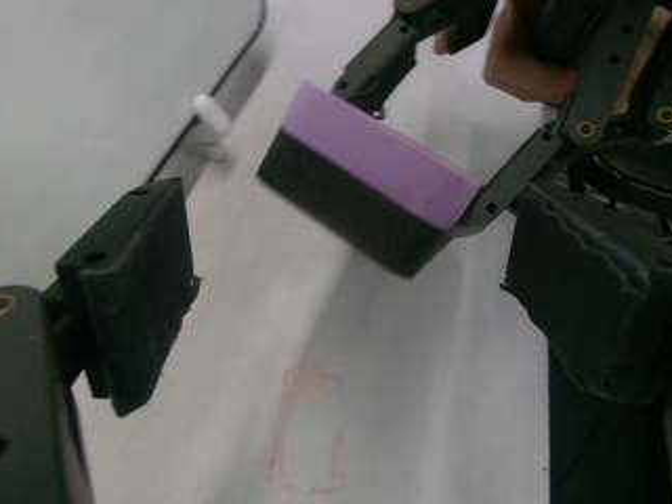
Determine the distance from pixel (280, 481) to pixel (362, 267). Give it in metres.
About 0.103 m apart.

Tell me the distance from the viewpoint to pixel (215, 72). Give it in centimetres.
It's about 22.9 cm away.

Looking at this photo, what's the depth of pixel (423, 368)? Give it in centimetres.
Depth: 20.2 cm.

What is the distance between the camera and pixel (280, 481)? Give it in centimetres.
Pixel (280, 481) sits about 16.3 cm away.

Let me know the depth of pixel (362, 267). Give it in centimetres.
I'd say 22.5 cm.

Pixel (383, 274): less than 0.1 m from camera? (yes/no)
No.

